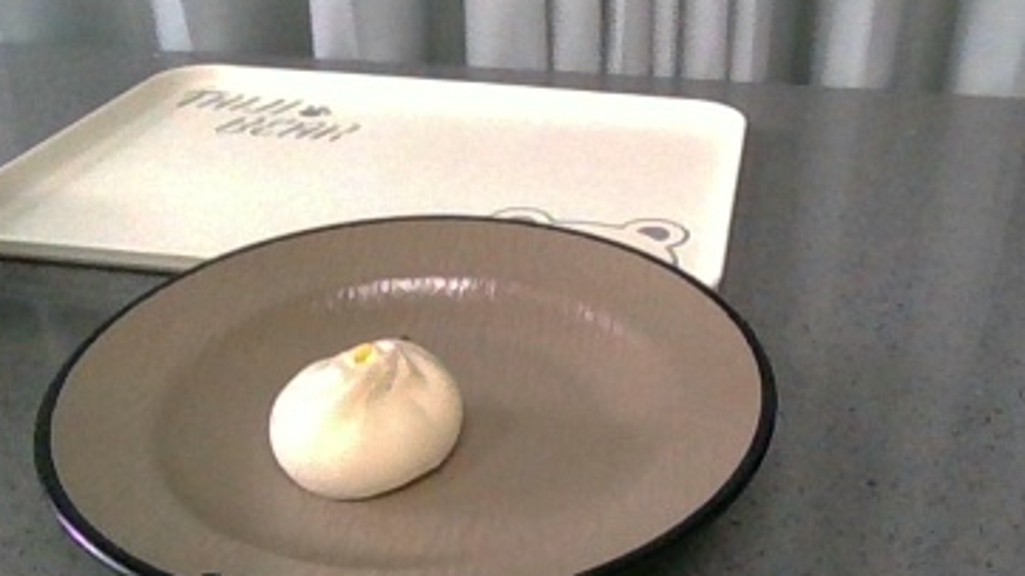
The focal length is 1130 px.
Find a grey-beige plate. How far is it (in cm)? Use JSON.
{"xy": [614, 384], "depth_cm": 38.3}
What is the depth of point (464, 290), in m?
0.428
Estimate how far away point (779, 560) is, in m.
0.348
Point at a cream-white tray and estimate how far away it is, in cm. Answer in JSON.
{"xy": [211, 160], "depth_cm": 63.4}
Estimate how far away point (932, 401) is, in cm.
42.8
